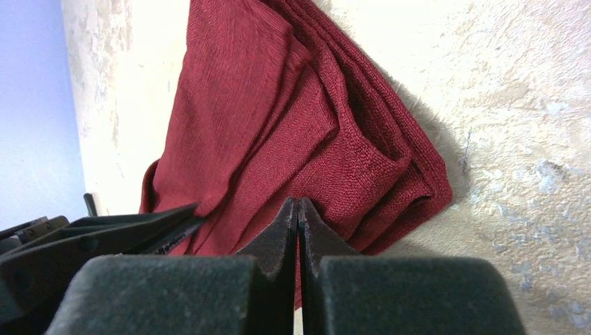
Work out how far the surface at x=387, y=68 is from the camera's viewpoint. Report lengths in metres.
Answer:
0.115m.
I need to know if the surface at x=139, y=146 is closer than 0.2m to the camera. Reply YES or NO.
Answer:
NO.
Distance from camera: which is greater, the surface at x=385, y=250 or the surface at x=164, y=128?
Answer:
The surface at x=164, y=128.
Can you tell me which is farther away, the surface at x=268, y=214 or the surface at x=365, y=71?
Answer:
The surface at x=268, y=214.
